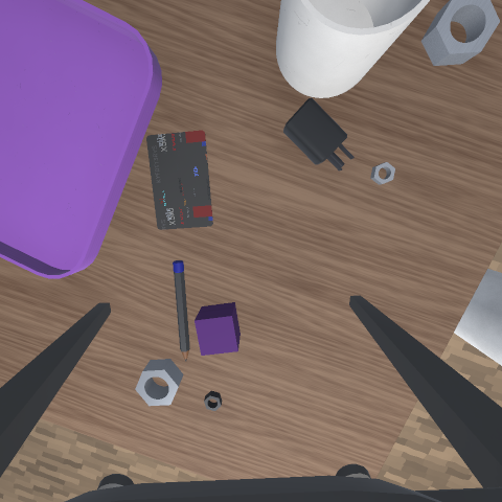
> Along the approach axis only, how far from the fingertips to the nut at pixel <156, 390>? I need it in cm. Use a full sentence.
In the pointing direction, the distance still to close between the jaws and the nut at pixel <156, 390> is 12.1 cm.
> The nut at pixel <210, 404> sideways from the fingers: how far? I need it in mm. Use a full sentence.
The sideways correction needed to align the end effector with the nut at pixel <210, 404> is 21 mm to the left.
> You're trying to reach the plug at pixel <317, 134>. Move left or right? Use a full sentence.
From the hand's current position, the plug at pixel <317, 134> is to the right.
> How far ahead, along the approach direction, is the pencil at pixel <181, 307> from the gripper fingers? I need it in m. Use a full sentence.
Moving straight along its axis, the tool tip reaches the level of the pencil at pixel <181, 307> after 0.132 m.
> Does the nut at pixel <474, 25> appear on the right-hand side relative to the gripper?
yes
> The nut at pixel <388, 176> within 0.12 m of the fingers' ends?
no
